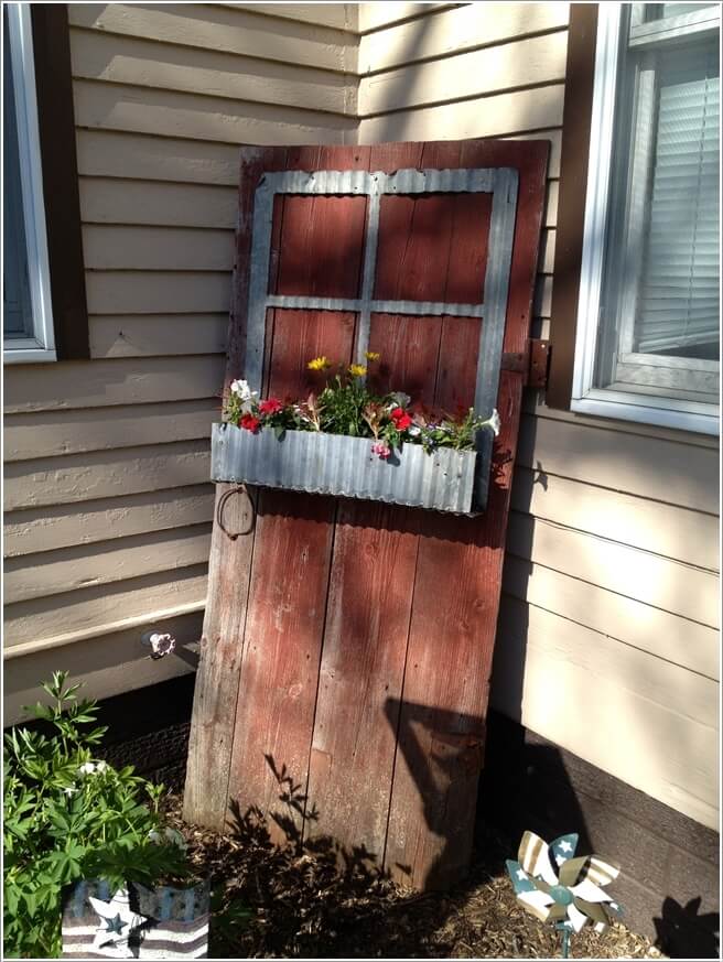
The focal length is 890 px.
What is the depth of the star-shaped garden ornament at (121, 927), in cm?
220.7
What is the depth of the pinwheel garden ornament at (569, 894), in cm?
220.3
